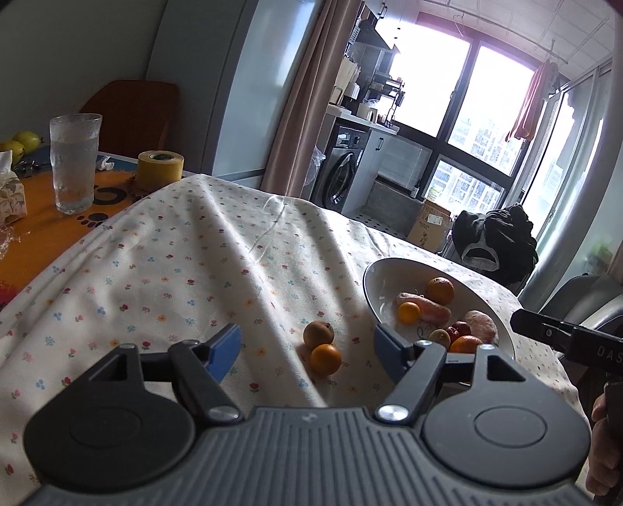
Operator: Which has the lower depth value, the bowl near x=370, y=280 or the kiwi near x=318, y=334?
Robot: The kiwi.
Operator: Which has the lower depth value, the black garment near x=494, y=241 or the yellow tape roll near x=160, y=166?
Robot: The yellow tape roll.
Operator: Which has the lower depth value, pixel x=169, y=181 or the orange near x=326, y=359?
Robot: The orange near x=326, y=359.
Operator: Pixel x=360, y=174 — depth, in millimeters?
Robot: Around 2284 mm.
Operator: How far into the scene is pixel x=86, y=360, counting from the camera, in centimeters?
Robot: Around 15.3 cm.
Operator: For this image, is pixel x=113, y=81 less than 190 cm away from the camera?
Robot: Yes.
